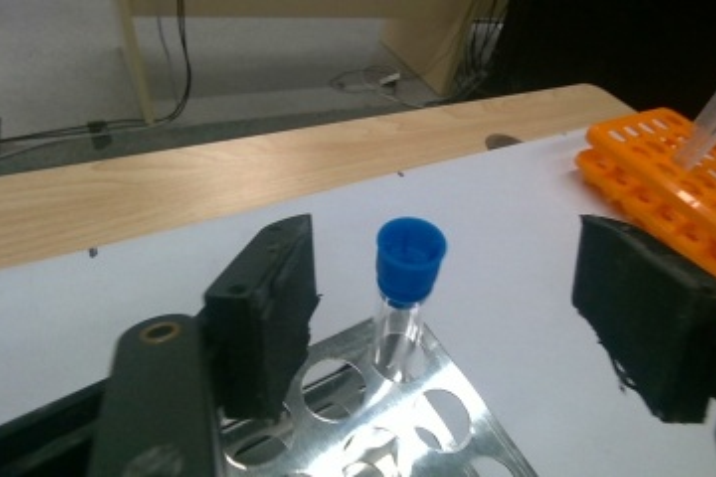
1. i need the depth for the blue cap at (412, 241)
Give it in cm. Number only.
10.0
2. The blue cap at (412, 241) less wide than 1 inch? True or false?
true
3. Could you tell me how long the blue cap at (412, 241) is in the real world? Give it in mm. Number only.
21
